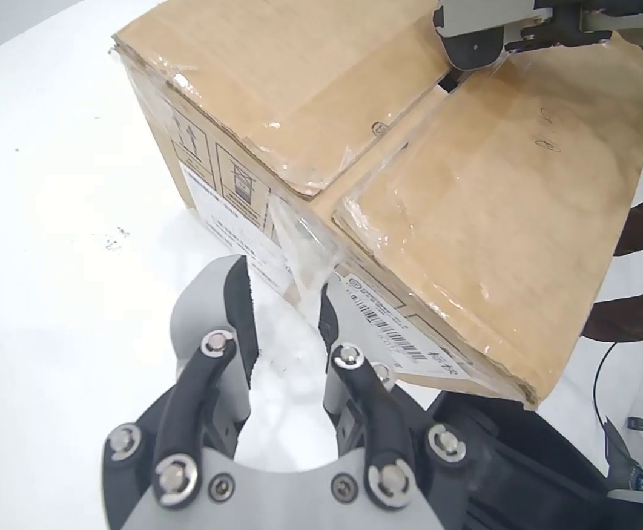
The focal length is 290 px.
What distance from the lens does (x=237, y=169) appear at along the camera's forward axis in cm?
13.7

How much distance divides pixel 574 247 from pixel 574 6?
0.11 meters

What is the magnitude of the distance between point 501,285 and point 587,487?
30.25 inches

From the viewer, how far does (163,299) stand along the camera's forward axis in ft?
0.80

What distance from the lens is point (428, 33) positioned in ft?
0.56

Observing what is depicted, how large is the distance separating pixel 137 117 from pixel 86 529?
38.2 cm

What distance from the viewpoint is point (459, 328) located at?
0.13 m

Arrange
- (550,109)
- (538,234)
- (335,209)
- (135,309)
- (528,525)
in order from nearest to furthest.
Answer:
(335,209) → (538,234) → (550,109) → (135,309) → (528,525)

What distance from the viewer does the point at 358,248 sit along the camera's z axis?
12.4cm

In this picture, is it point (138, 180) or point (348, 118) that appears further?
point (138, 180)

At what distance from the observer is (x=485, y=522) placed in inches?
21.91

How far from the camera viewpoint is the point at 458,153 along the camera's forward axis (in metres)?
0.15

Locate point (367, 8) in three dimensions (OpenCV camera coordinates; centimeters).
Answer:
(2.6, -14.1, 16.4)

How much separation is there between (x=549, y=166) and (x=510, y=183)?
0.03 metres

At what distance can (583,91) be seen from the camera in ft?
0.62

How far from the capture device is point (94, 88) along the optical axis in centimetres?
28.4

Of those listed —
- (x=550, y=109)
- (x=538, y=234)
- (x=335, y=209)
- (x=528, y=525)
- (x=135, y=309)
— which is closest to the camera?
(x=335, y=209)

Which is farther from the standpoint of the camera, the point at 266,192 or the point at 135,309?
the point at 135,309

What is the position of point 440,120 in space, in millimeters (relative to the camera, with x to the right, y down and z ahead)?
(60, -73, 156)

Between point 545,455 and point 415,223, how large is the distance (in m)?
0.77

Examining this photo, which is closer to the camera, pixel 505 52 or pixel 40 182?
pixel 505 52

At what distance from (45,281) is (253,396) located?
21.3cm

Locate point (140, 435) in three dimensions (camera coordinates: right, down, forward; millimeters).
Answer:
(-45, 42, 63)
